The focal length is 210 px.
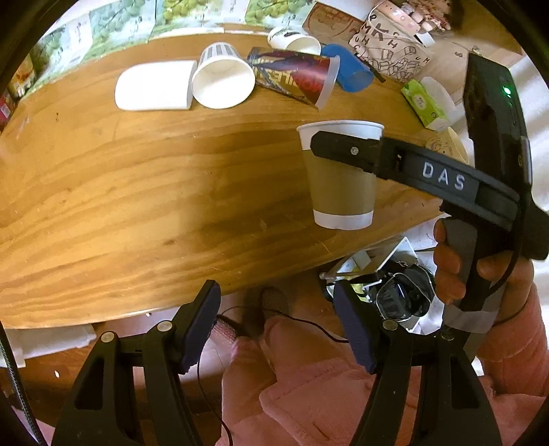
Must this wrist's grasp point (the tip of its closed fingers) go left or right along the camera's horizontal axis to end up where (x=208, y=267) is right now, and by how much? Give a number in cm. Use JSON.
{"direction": "left", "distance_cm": 6.1}

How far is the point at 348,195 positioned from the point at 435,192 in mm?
78

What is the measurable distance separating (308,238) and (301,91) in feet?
0.62

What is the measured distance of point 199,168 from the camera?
0.659ft

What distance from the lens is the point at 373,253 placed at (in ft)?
2.71

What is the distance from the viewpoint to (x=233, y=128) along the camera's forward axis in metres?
0.22

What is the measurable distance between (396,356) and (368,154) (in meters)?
0.10

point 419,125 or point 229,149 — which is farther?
point 419,125

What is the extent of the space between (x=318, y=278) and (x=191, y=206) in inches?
37.28

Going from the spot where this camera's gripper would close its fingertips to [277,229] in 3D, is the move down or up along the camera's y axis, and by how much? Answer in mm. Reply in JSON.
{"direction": "up", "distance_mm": 35}

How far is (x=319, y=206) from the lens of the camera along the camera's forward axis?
0.16m

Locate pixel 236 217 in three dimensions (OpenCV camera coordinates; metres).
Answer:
(-0.038, -0.012, 0.202)

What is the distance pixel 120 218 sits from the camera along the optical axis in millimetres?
164

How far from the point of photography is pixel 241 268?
19.3 cm

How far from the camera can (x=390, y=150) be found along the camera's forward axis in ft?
0.26

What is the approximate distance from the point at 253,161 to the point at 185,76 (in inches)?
4.91

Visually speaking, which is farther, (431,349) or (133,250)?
(133,250)

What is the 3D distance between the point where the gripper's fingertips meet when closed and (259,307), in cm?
84.7

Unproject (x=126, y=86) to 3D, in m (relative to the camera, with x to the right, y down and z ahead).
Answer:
(-0.162, -0.155, 0.145)

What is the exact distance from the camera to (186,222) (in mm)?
186

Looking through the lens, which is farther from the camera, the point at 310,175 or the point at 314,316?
the point at 314,316

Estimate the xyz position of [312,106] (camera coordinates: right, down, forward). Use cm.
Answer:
(5.6, -18.6, 27.6)

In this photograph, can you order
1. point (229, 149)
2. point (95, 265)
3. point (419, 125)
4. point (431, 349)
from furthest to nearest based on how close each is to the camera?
point (419, 125) → point (229, 149) → point (95, 265) → point (431, 349)

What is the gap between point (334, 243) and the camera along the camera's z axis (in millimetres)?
230

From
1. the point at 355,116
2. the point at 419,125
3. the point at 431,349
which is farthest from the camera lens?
the point at 419,125

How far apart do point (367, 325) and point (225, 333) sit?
2.765 ft

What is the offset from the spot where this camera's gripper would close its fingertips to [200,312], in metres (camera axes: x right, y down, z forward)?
(-0.034, 0.003, -0.044)
